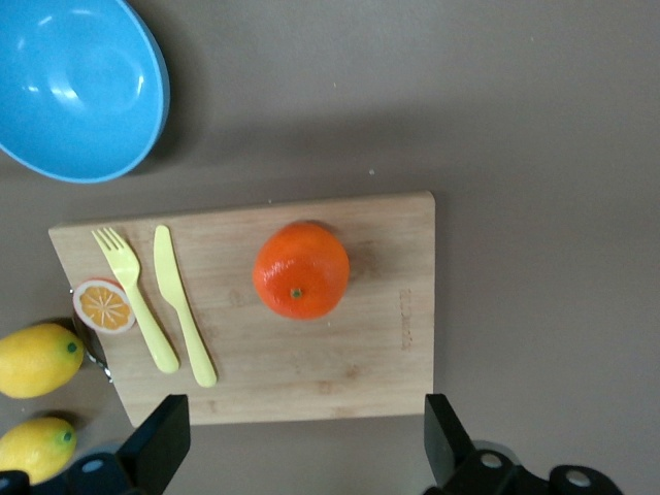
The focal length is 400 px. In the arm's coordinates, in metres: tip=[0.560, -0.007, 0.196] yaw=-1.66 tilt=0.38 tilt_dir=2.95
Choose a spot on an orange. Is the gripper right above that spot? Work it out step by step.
Orange: pixel (301, 272)
Spot straight below the gripper: (326, 241)
Offset right in the picture: about -0.018 m
Offset up in the picture: about -0.015 m
Picture right, in the arm's axes = (cos(yaw), sin(yaw)) = (cos(-1.66), sin(-1.66)) = (-0.089, -0.996)
Picture up, in the arm's axes = (-sin(yaw), cos(yaw)) = (0.996, -0.089)
Move = offset right * picture right + offset up * picture up = -0.018 * (-0.089, -0.996) + (-0.015) * (0.996, -0.089) = (-0.013, 0.019) m
Goal = tip + move = (0.560, -0.007) + (-0.013, 0.019) = (0.547, 0.012) m
Distance to move = sqrt((-0.013)^2 + 0.019^2) = 0.023 m
Lined up (within 0.02 m)? 0.023 >= 0.02, so no
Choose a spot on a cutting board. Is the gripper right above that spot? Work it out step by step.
Cutting board: pixel (358, 361)
Spot straight below the gripper: (326, 241)
Offset right in the picture: about 0.026 m
Offset up in the picture: about -0.143 m
Picture right, in the arm's axes = (cos(yaw), sin(yaw)) = (cos(-1.66), sin(-1.66)) = (-0.089, -0.996)
Picture up, in the arm's axes = (-sin(yaw), cos(yaw)) = (0.996, -0.089)
Move = offset right * picture right + offset up * picture up = 0.026 * (-0.089, -0.996) + (-0.143) * (0.996, -0.089) = (-0.145, -0.013) m
Goal = tip + move = (0.560, -0.007) + (-0.145, -0.013) = (0.415, -0.020) m
Distance to move = sqrt((-0.145)^2 + (-0.013)^2) = 0.146 m
Lined up (within 0.02 m)? 0.146 >= 0.02, so no
